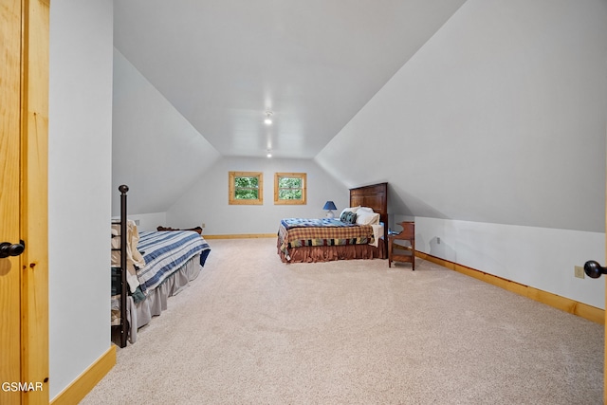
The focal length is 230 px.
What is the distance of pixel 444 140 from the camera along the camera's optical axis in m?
2.66

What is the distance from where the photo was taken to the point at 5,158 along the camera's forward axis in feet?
2.89

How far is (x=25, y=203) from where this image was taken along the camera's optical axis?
940 mm

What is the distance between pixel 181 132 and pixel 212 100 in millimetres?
1227

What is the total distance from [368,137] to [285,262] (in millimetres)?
2598

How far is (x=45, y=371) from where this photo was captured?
1016 mm

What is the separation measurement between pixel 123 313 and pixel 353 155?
4231 mm

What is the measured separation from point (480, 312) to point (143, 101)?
429cm

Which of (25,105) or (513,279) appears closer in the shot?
(25,105)

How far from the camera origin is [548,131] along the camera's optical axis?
6.01ft

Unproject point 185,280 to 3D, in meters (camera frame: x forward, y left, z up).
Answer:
(3.00, 1.52, -1.00)

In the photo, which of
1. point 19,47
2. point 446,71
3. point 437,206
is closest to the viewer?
point 19,47

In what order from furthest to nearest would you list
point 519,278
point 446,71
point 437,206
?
point 437,206 > point 519,278 > point 446,71

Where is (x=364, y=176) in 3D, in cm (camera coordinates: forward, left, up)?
(520, -137, 57)

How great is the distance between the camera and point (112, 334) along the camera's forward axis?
1800mm

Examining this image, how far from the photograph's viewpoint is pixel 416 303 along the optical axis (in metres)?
2.46

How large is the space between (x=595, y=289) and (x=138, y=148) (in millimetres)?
5379

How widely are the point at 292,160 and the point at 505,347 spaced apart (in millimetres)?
6294

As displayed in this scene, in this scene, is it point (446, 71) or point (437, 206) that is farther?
point (437, 206)

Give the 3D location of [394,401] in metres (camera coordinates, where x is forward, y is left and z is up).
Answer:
(1.25, -0.49, -1.07)

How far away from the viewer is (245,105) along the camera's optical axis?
322 cm

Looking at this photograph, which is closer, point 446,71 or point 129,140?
point 446,71

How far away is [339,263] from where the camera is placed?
4207 mm
